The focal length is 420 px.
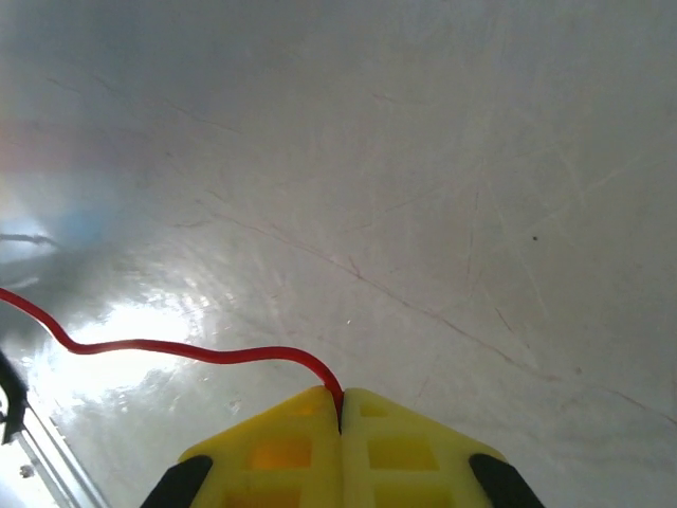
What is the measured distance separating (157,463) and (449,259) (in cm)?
20.6

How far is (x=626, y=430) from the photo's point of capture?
10.1 cm

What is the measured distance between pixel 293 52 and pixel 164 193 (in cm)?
8.5

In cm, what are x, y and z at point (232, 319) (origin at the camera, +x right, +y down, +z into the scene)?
(-4.2, 2.6, 17.1)

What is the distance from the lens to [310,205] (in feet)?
0.453

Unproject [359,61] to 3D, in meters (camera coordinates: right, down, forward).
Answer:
(0.007, -0.056, 0.119)

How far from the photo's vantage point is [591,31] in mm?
89

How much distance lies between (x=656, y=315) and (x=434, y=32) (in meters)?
0.086

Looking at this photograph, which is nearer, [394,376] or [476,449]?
[476,449]

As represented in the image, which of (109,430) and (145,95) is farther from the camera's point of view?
(109,430)

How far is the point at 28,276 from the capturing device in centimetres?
27.0

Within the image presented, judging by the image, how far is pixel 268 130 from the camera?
0.141 metres

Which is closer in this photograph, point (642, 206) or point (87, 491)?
point (642, 206)

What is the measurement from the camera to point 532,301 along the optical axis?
107 millimetres

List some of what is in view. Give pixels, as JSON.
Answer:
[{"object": "cable", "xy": [215, 356]}]

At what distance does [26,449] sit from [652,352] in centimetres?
42.1

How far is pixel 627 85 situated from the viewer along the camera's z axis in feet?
0.287

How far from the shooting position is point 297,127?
135mm
